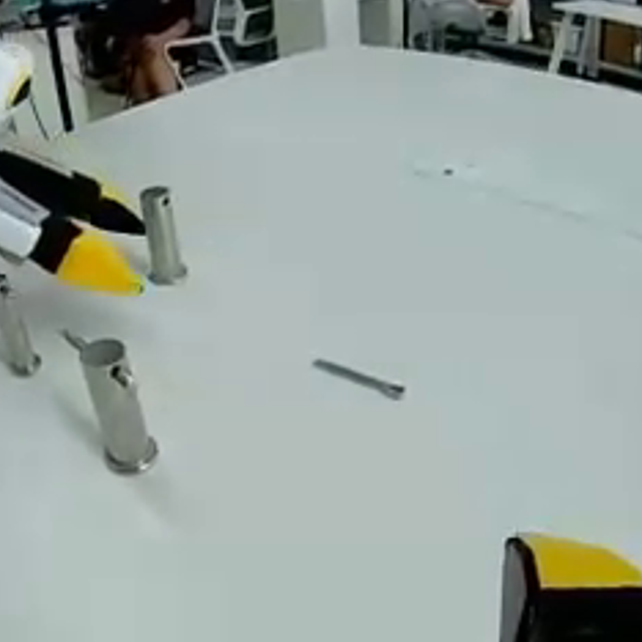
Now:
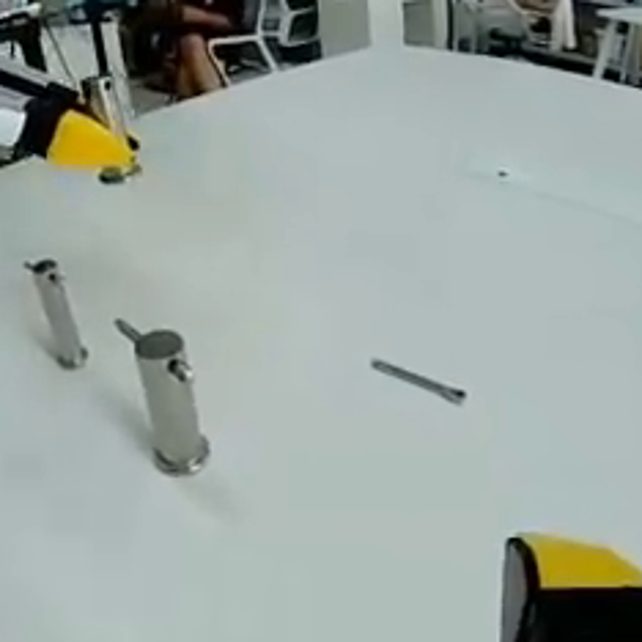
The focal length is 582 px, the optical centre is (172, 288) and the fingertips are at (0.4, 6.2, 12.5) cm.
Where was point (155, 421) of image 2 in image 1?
[103, 424]
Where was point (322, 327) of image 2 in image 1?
[268, 329]
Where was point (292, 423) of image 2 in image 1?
[237, 424]
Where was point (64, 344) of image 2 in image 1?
[17, 352]
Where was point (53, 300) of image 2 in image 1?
[5, 311]
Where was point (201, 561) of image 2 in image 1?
[152, 558]
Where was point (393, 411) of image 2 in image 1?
[337, 410]
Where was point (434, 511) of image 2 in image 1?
[378, 506]
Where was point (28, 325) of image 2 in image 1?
out of view
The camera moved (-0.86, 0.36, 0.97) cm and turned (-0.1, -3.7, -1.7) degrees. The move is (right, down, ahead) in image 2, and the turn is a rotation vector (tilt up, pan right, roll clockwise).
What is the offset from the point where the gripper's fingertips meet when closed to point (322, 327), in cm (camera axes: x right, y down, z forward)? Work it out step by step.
In image 1: (268, 329)
Lens distortion: too large to triangulate
Depth ≈ 32.4 cm
Right of the camera ≈ 8.5 cm
Down from the camera ≈ 2.3 cm
From the fingertips = (right, down, depth) − fingertips = (8.5, 2.3, 32.4) − (0.4, 6.2, 12.5) = (8.1, -3.9, 19.9) cm
If I closed now, would that point be between the fingertips? no
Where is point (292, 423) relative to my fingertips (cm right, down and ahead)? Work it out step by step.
In image 1: (237, 424)
Lens distortion: too large to triangulate
Depth ≈ 26.5 cm
Right of the camera ≈ 5.6 cm
Down from the camera ≈ 6.4 cm
From the fingertips = (right, down, depth) − fingertips = (5.6, 6.4, 26.5) − (0.4, 6.2, 12.5) = (5.2, 0.2, 14.0) cm
If I closed now, would that point be between the fingertips? no
